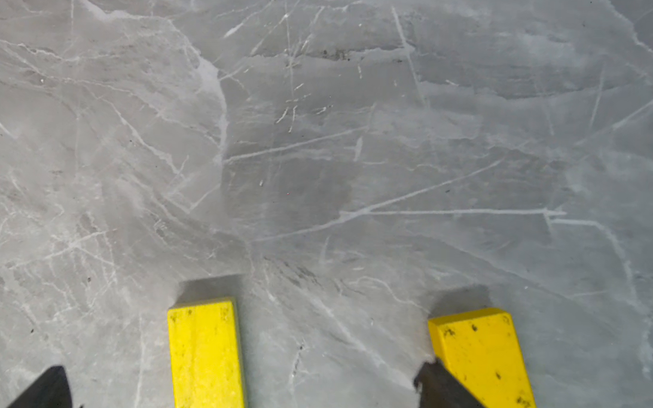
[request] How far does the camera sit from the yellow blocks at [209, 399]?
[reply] 170 mm
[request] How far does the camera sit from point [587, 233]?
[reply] 209 mm
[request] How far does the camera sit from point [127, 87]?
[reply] 188 mm
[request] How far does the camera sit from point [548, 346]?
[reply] 203 mm
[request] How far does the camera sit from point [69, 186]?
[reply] 181 mm
